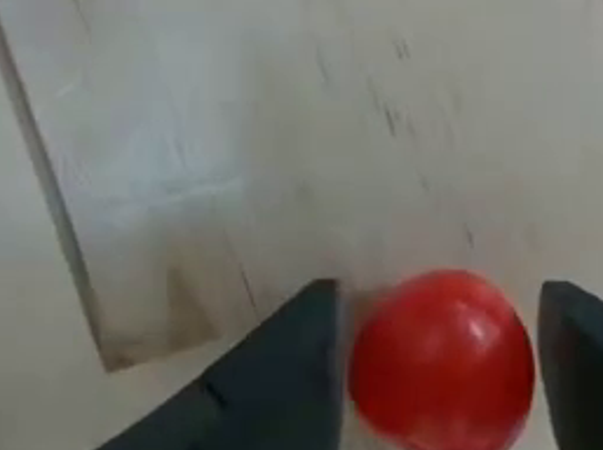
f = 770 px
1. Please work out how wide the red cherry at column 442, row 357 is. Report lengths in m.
about 0.026 metres
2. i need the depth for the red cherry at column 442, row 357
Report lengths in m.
about 0.103 metres
